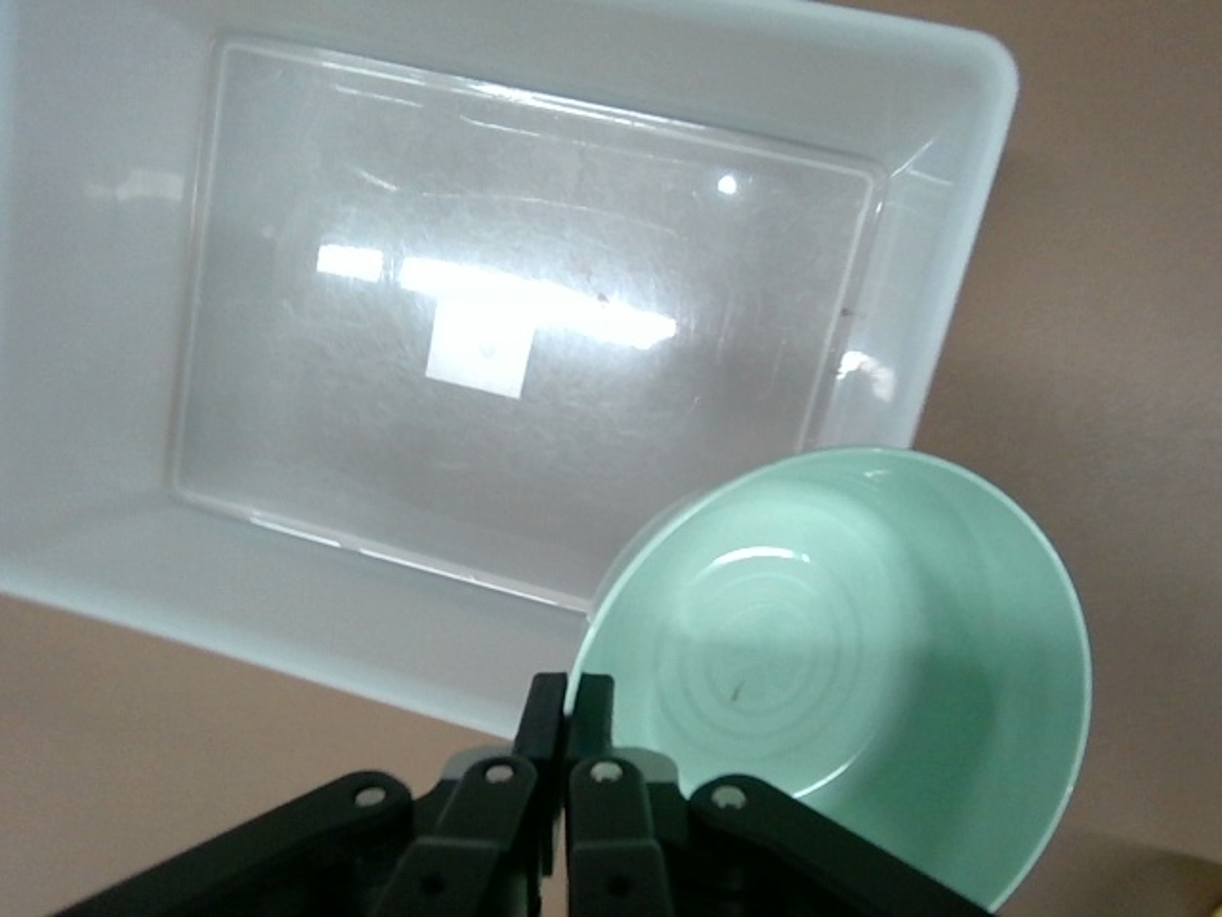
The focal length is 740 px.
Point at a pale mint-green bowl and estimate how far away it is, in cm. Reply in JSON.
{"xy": [846, 629], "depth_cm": 19.4}
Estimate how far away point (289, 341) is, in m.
0.341
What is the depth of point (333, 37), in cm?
30.3
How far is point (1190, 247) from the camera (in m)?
0.286
